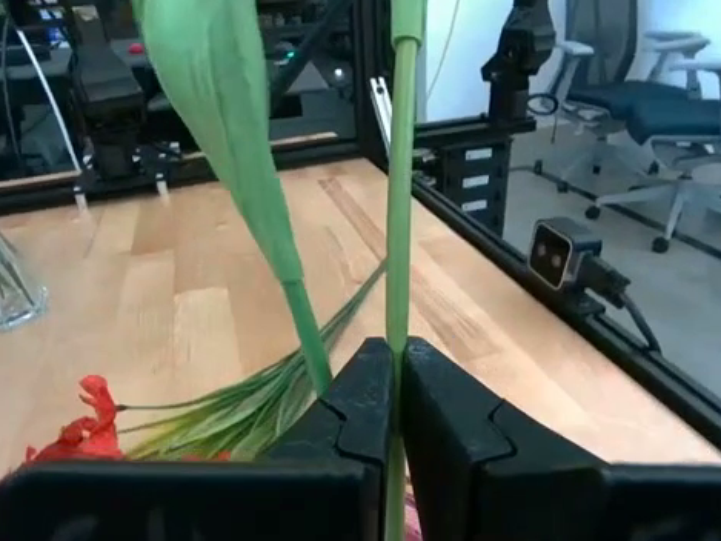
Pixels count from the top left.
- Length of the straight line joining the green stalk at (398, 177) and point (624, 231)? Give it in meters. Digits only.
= 2.499
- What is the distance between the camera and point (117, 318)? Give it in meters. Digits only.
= 0.405
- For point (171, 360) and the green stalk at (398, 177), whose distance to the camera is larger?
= point (171, 360)
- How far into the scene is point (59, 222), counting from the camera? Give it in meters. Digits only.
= 0.607
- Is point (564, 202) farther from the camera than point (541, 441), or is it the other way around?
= point (564, 202)
